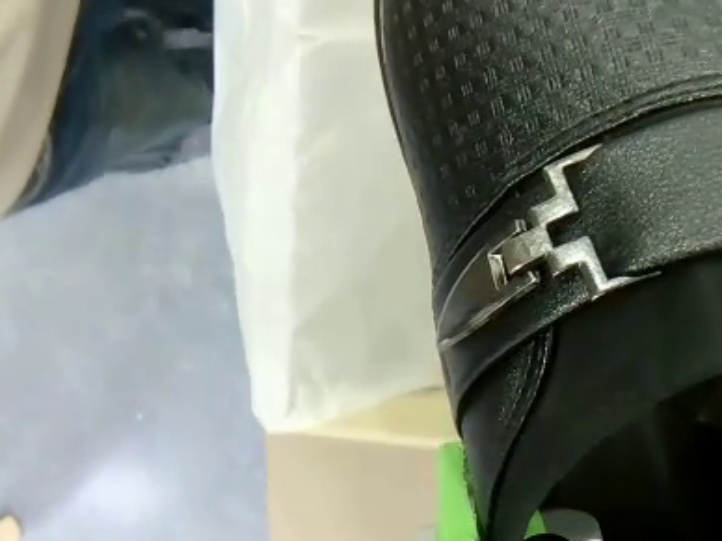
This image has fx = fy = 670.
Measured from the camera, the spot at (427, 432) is 0.247 m away.
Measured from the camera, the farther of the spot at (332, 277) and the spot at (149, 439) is the spot at (149, 439).
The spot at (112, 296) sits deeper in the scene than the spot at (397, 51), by 1.280 m.
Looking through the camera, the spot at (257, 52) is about 0.230 m away.
